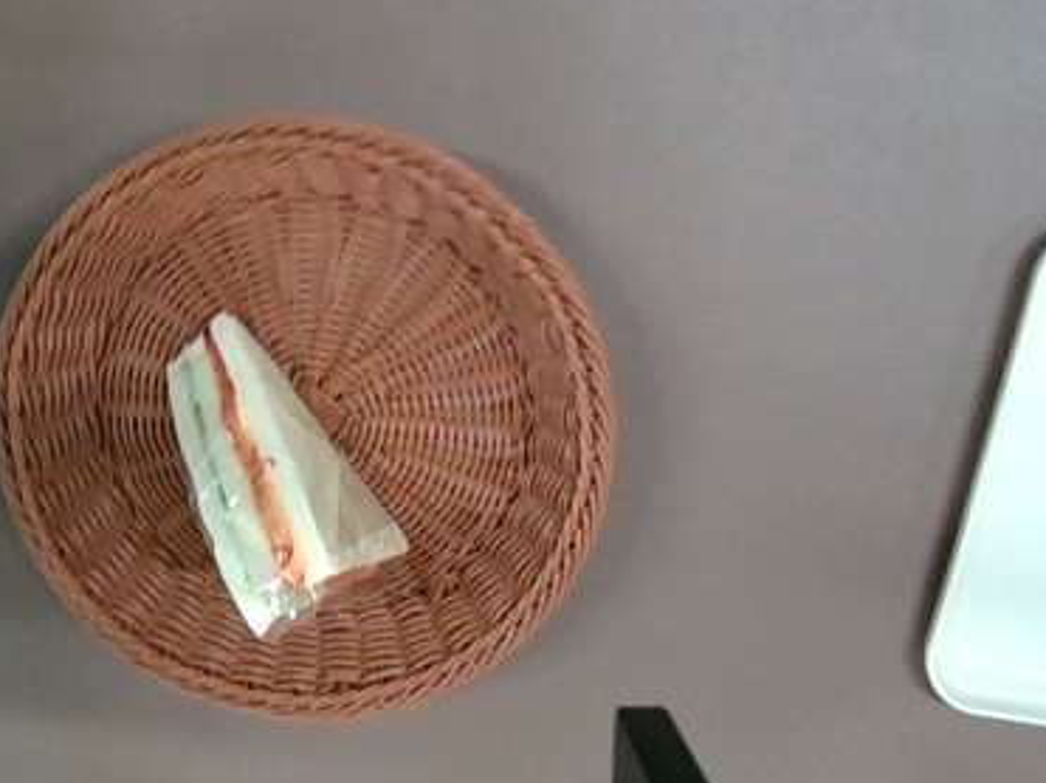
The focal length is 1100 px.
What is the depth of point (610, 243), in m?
0.537
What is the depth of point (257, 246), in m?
0.529
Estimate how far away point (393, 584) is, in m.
0.568
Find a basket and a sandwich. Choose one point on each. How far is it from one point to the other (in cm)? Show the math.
Basket: at (486, 280), depth ≈ 52.6 cm
Sandwich: at (277, 477), depth ≈ 47.2 cm
Gap in the image plane ≈ 12.8 cm
Depth gap = 52.6 - 47.2 = 5.4 cm
Distance = √(gap in the image plane² + depth gap²) = √(12.8² + 5.4²) = 13.9 cm
